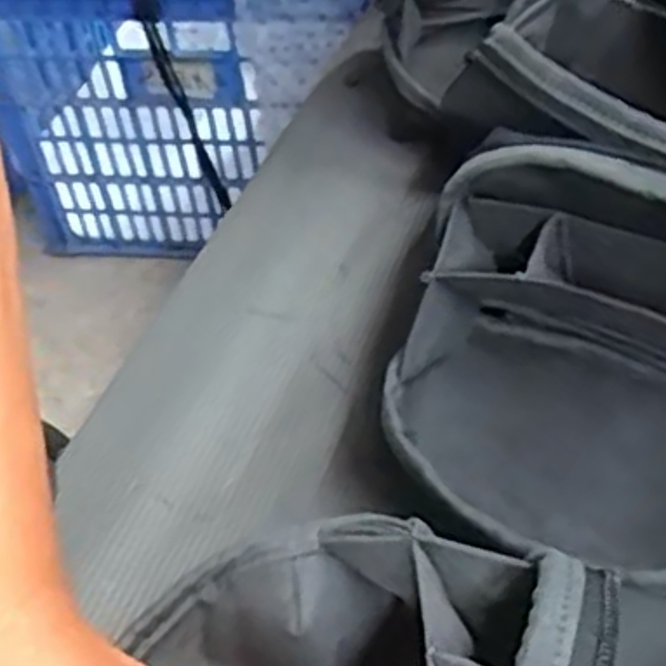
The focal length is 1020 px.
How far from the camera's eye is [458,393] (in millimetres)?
412

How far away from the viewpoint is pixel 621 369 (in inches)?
15.03

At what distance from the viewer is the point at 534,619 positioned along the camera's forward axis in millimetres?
220

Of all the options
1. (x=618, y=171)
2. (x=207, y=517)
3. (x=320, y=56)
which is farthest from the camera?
(x=320, y=56)

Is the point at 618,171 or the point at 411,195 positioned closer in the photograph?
the point at 618,171

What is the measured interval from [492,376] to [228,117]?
1.376 metres

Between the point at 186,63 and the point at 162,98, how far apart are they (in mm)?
81

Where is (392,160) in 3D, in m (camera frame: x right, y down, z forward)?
(0.033, -0.096, 0.568)

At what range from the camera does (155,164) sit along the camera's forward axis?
5.954ft

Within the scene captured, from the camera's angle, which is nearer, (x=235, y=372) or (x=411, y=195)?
(x=235, y=372)

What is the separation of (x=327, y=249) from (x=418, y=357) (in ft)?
0.501

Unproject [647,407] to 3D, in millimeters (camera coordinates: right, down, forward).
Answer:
(118, 28, 379)

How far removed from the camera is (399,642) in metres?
0.290

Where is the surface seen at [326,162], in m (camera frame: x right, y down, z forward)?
(-0.004, -0.098, 0.587)

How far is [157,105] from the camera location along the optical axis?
1743 millimetres

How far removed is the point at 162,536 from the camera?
0.402m

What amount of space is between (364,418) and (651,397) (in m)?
0.123

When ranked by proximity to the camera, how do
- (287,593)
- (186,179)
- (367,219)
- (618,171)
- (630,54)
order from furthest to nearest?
(186,179)
(367,219)
(630,54)
(618,171)
(287,593)

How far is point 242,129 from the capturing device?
1729 mm

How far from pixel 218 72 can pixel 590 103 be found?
1.383 metres

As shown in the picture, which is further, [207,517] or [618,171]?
[207,517]

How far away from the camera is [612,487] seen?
0.378 m

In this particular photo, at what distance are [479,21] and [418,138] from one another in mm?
92
